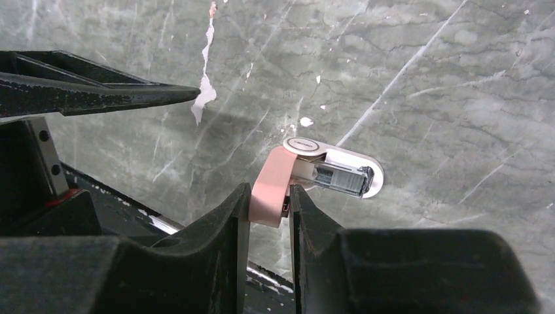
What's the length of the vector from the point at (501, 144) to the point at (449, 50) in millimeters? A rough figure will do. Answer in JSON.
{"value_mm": 59}
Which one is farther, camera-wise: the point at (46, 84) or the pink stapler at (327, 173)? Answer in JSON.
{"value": "pink stapler at (327, 173)"}
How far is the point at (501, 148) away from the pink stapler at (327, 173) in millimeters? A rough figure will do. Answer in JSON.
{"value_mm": 95}
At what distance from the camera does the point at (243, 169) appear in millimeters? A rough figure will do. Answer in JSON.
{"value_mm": 221}
